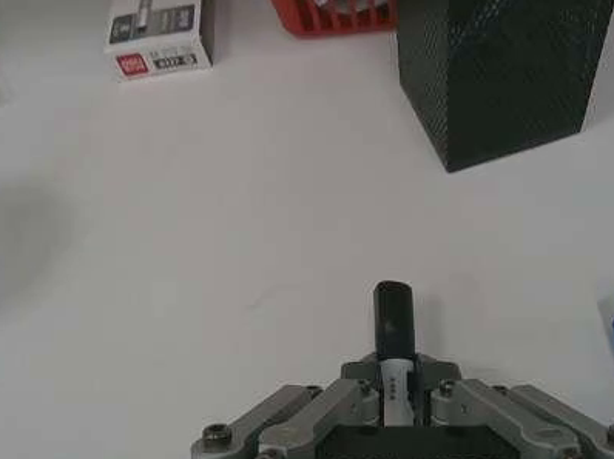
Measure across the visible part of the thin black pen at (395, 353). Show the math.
Real size ≈ 1.3 cm
Endpoints: (375, 353), (414, 353)
Apparent size = 414 − 375 = 39 px
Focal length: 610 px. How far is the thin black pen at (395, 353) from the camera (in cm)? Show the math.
Depth = focal length × real size ÷ apparent size = 610 × 1.3 ÷ 39 = 20.3 cm
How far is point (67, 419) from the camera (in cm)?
24.2
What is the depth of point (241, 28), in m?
0.38
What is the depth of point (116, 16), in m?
0.36
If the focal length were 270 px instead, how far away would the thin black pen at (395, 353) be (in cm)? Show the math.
Depth = focal length × real size ÷ apparent size = 270 × 1.3 ÷ 39 = 9.0 cm
